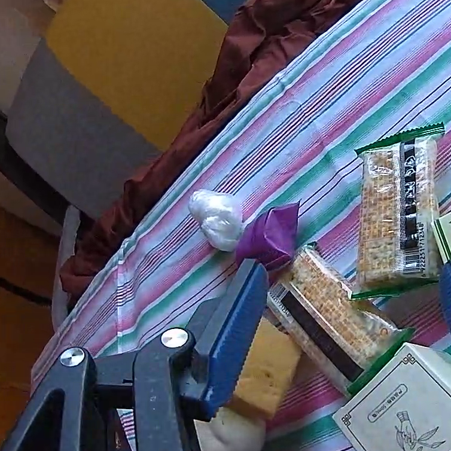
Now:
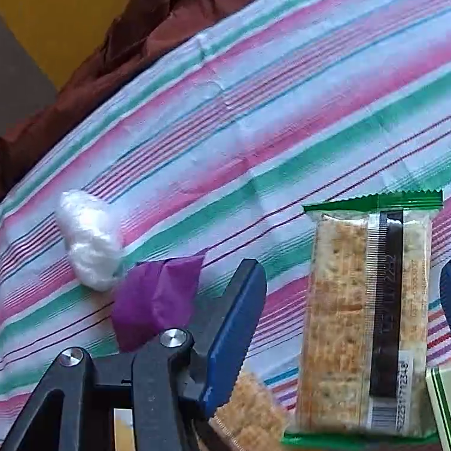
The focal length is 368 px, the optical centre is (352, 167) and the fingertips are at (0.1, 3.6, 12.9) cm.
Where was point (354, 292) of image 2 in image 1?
[388, 188]
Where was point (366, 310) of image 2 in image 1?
[396, 197]
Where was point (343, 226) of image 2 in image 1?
[378, 153]
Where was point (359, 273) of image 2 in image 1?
[390, 177]
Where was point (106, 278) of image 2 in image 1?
[232, 240]
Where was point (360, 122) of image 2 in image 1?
[391, 99]
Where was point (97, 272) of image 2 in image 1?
[224, 236]
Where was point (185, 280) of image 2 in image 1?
[287, 221]
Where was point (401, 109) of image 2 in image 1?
[416, 84]
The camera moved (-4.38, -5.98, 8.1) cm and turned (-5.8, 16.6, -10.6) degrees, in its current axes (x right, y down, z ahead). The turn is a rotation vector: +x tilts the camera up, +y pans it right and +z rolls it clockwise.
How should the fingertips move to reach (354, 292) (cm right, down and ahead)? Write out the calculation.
Match in image 1: (388, 188)
Lens distortion: small
With the camera's turn undone = (388, 188) rotated by (5.8, -16.6, 10.6) degrees = (280, 147)
Shift in y = 147 - 292 = -145 px
Pixels from centre = 147 - 167 = -20 px
Depth = (focal length × move down - pixels from centre × move ahead) / shift = (368 × (-5.98) - (-20) × 8.1) / (-145) = (-2200.64 - (-162)) / (-145) = -2038.64 / (-145) = 14.1 cm
Right of the camera ≈ 0.1 cm
Down from the camera ≈ 5.0 cm
From the fingertips = (right, down, depth) - fingertips = (0.1, 5.0, 14.1) - (0.1, 3.6, 12.9) = (0.0, 1.4, 1.2) cm
Would closing now pinch that exact spot? maybe
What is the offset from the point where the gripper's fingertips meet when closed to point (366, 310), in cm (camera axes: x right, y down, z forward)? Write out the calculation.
Match in image 1: (396, 197)
Lens distortion: small
With the camera's turn undone = (396, 197) rotated by (5.8, -16.6, 10.6) degrees = (286, 157)
Shift in y = 157 - 310 = -153 px
Pixels from centre = 157 - 167 = -10 px
Depth = (focal length × move down - pixels from centre × move ahead) / shift = (368 × (-5.98) - (-10) × 8.1) / (-153) = (-2200.64 - (-81)) / (-153) = -2119.64 / (-153) = 13.9 cm
Right of the camera ≈ 0.6 cm
Down from the camera ≈ 5.7 cm
From the fingertips = (right, down, depth) - fingertips = (0.6, 5.7, 13.9) - (0.1, 3.6, 12.9) = (0.5, 2.1, 1.0) cm
Would closing now pinch that exact spot? no
